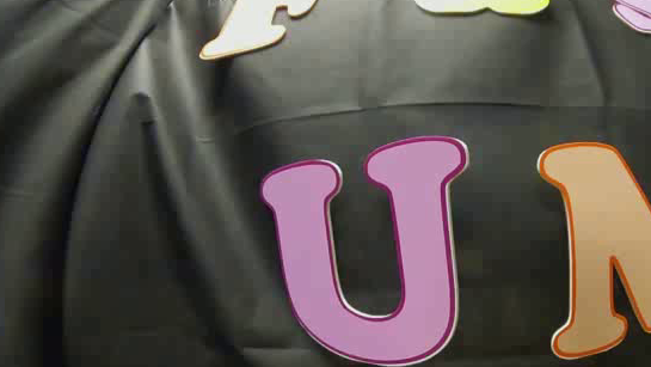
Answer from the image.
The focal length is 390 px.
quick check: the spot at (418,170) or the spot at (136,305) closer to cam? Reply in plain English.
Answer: Between the spot at (418,170) and the spot at (136,305), the one that comes first in depth is the spot at (418,170).
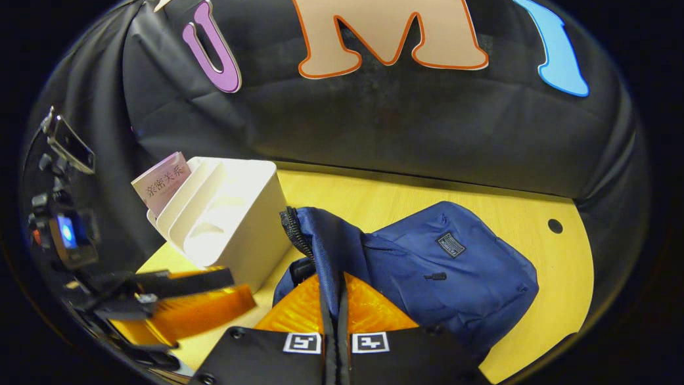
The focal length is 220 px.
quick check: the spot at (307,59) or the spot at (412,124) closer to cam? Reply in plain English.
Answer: Between the spot at (307,59) and the spot at (412,124), the one that comes first in depth is the spot at (307,59).
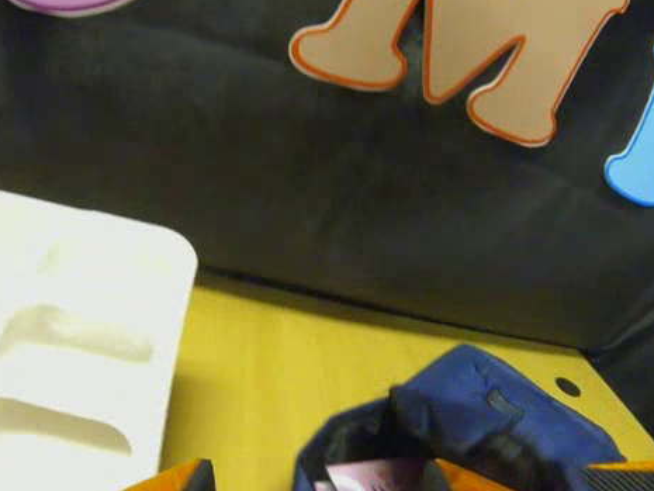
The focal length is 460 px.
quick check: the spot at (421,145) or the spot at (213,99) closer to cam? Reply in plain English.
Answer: Between the spot at (421,145) and the spot at (213,99), the one that comes first in depth is the spot at (213,99).
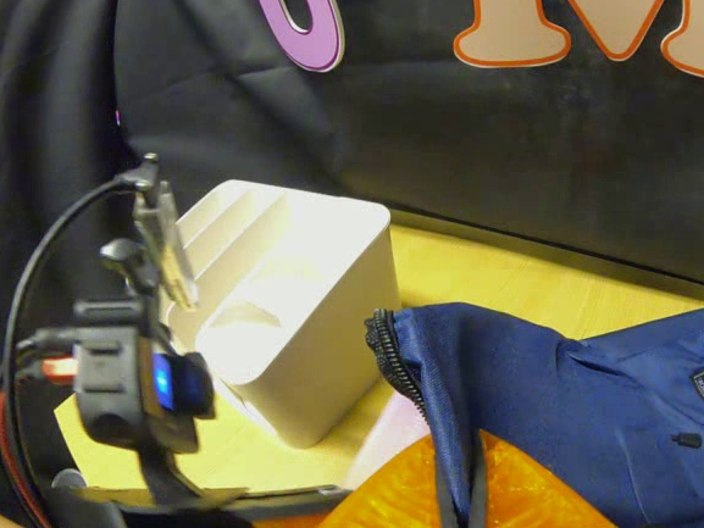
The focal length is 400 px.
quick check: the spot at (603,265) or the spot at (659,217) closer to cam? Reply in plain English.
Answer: Between the spot at (603,265) and the spot at (659,217), the one that comes first in depth is the spot at (659,217).
